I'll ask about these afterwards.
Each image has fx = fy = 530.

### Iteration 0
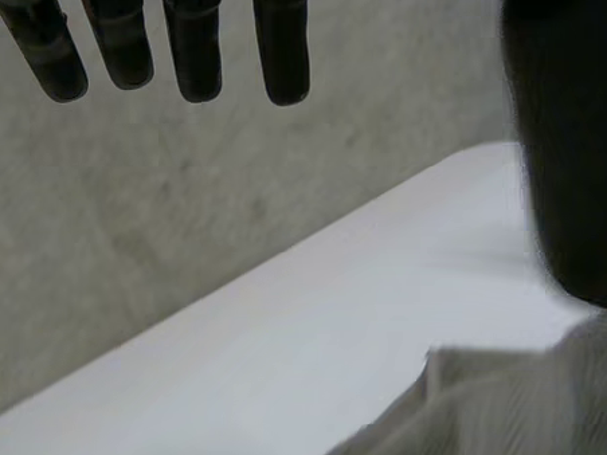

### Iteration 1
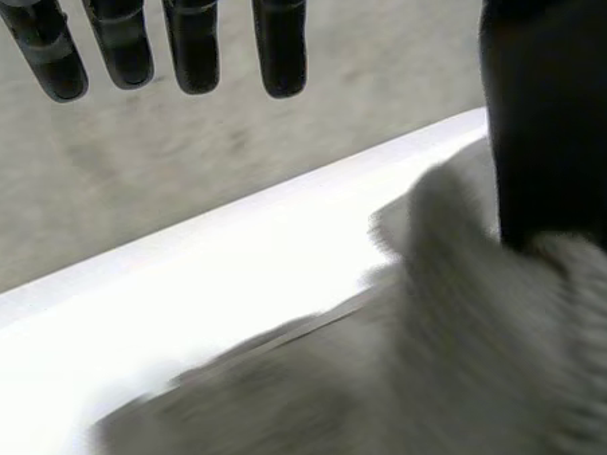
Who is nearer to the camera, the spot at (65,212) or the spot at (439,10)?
the spot at (65,212)
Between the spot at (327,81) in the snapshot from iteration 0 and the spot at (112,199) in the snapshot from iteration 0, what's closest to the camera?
the spot at (112,199) in the snapshot from iteration 0
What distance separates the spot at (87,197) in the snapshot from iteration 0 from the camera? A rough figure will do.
61 cm
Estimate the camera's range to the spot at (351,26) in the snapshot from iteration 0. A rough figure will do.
83 cm
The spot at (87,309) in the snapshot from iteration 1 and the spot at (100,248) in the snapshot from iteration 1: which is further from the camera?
the spot at (100,248) in the snapshot from iteration 1
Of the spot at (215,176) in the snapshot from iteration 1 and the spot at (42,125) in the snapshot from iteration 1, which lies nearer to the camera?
the spot at (42,125) in the snapshot from iteration 1
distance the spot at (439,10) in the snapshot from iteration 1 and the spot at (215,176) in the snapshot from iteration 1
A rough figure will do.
47 cm
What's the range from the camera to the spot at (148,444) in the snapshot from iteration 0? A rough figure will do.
43 cm
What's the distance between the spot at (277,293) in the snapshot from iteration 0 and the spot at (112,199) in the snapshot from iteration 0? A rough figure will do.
23 cm
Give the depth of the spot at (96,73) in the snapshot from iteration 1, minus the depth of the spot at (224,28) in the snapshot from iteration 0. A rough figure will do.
-13 cm
